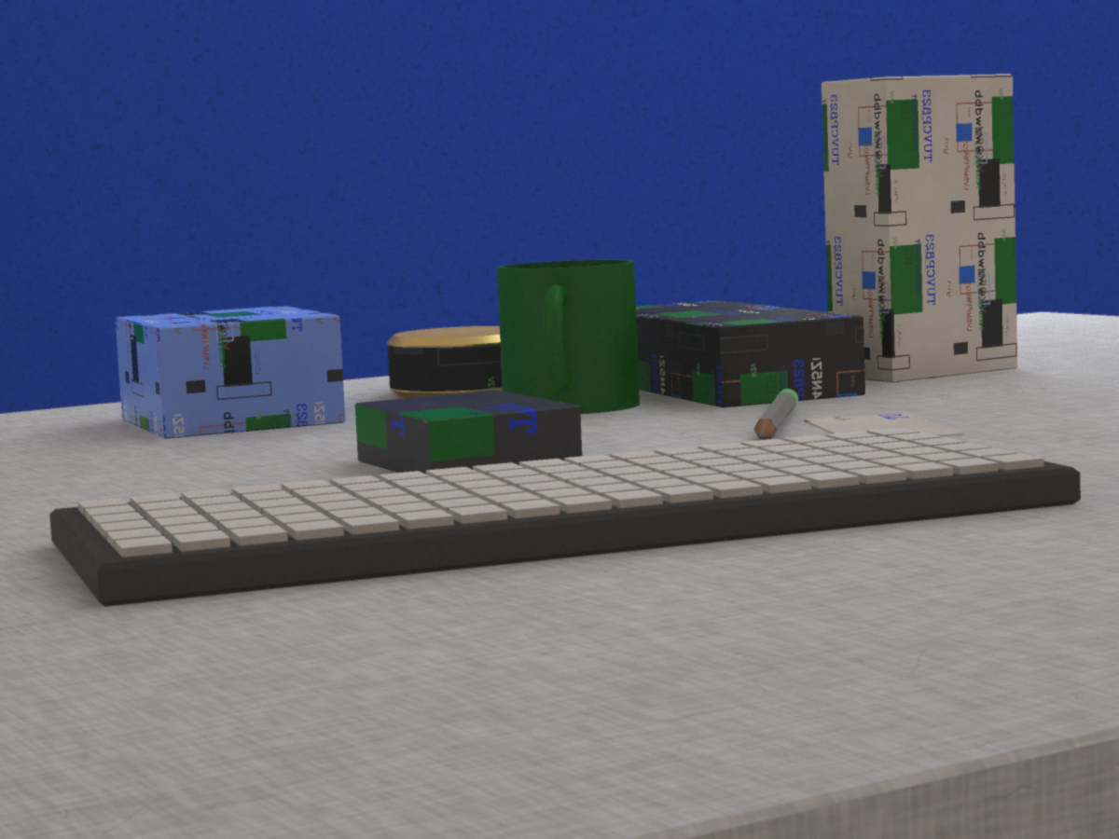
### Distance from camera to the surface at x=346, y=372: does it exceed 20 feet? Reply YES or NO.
NO.

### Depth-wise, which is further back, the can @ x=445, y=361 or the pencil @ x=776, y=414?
can

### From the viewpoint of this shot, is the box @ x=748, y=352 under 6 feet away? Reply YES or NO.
YES.

